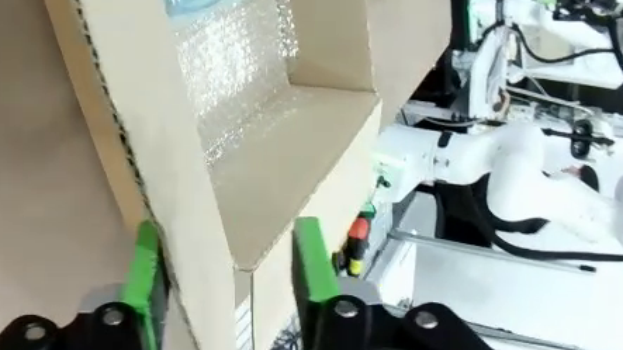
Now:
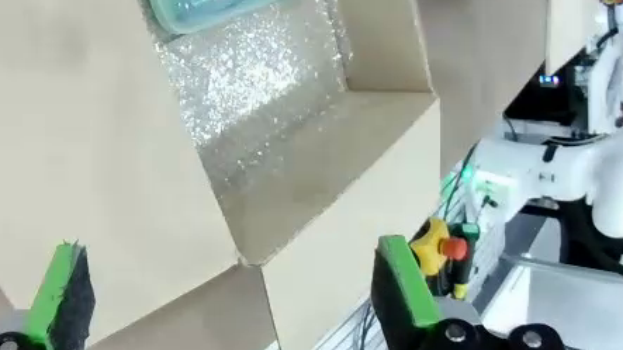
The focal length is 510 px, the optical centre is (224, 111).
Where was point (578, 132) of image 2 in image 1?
[458, 115]
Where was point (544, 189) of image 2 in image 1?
[439, 172]
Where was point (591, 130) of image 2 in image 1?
[472, 114]
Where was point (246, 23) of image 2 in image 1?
[215, 18]
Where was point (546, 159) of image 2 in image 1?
[441, 145]
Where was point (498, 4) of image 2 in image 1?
[412, 0]
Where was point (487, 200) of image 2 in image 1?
[381, 180]
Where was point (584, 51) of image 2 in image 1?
[469, 40]
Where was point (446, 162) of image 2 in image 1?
hidden
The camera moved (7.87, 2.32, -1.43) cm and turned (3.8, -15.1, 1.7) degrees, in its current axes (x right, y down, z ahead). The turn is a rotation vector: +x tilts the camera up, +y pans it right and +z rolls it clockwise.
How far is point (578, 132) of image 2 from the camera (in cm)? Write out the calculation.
Match in image 1: (458, 115)
Lens distortion: too large to triangulate
Depth by eye ≈ 179.6 cm
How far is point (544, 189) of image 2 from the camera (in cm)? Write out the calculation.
Match in image 1: (439, 172)
Lens distortion: too large to triangulate
Depth by eye ≈ 90.4 cm
